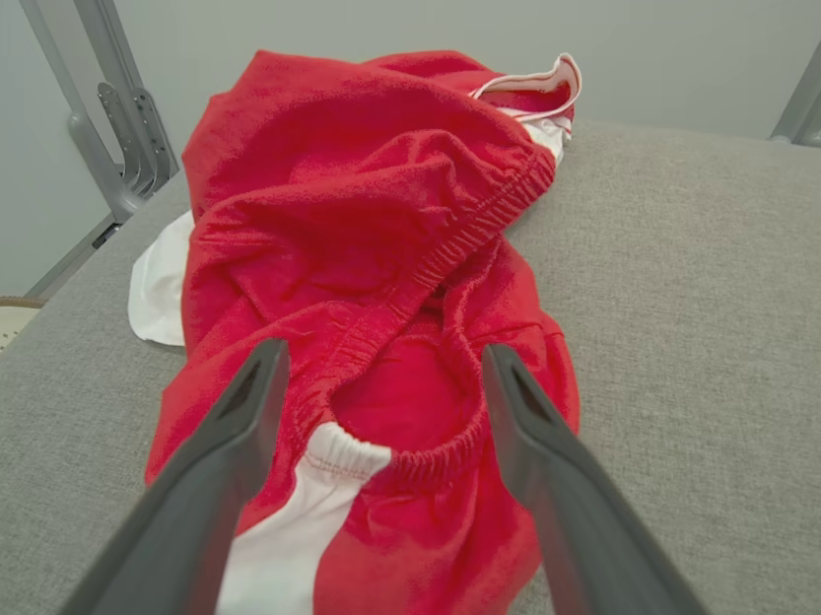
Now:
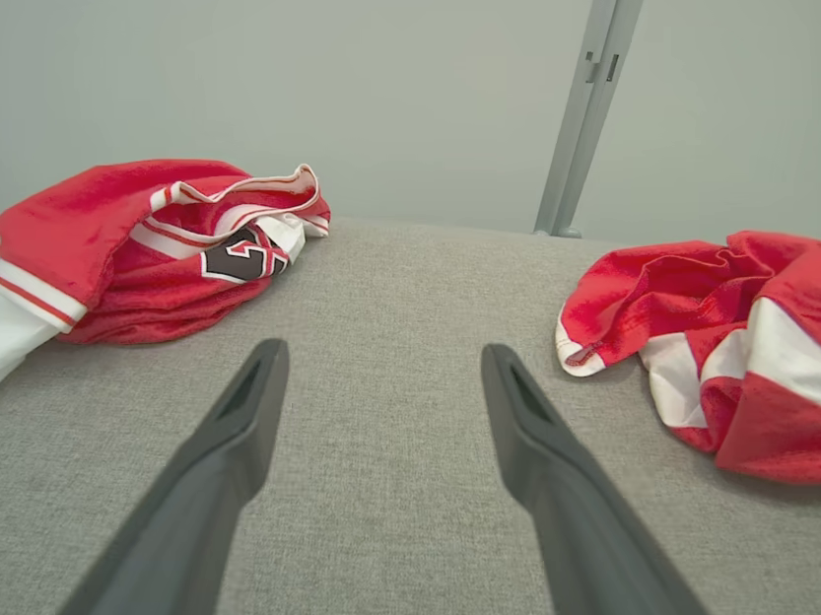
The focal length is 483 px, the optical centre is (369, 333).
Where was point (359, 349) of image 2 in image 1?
[650, 296]
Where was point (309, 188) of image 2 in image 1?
[562, 84]
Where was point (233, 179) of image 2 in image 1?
[479, 76]
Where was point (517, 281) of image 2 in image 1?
out of view
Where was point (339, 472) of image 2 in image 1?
[658, 451]
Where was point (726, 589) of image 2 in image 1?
out of view
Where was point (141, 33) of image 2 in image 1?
out of view
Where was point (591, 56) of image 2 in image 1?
out of view
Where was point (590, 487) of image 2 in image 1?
on the gripper
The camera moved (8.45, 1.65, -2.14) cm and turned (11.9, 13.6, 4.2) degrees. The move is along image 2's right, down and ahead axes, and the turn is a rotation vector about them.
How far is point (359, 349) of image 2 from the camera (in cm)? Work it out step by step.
In image 1: (650, 296)
Lens distortion: small
Without the rotation = (650, 296) rotated by (-11.9, -13.6, -4.2) degrees = (514, 381)
Disparity in x = 514 - 359 = 155 px
Pixels from centre = 514 - 369 = 145 px
Depth = (focal length * move right - pixels from centre * move ahead) / disparity = (483 * 8.45 - 145 * (-2.14)) / 155 = (4081.35 - (-310.3)) / 155 = 4391.65 / 155 = 28.3 cm
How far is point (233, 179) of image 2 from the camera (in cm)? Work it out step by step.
In image 1: (479, 76)
Lens distortion: small
Without the rotation = (479, 76) rotated by (-11.9, -13.6, -4.2) degrees = (345, 195)
Disparity in x = 345 - 233 = 112 px
Pixels from centre = 345 - 369 = -24 px
Depth = (focal length * move right - pixels from centre * move ahead) / disparity = (483 * 8.45 - (-24) * (-2.14)) / 112 = (4081.35 - 51.36) / 112 = 4029.99 / 112 = 36.0 cm
